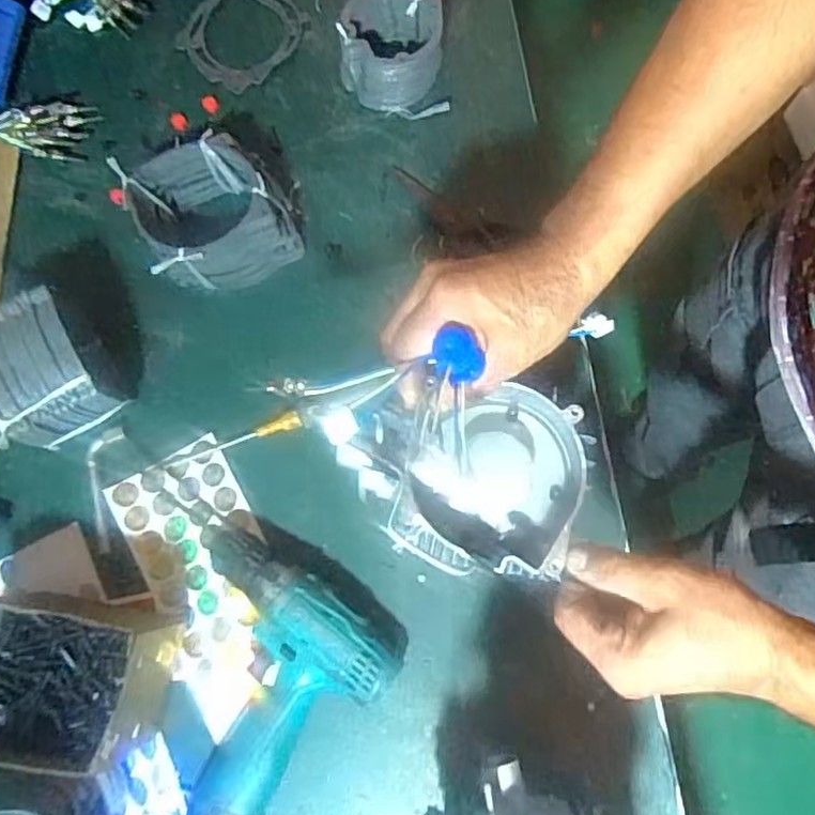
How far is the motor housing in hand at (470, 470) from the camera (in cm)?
42.8
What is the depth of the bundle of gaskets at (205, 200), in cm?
63.7
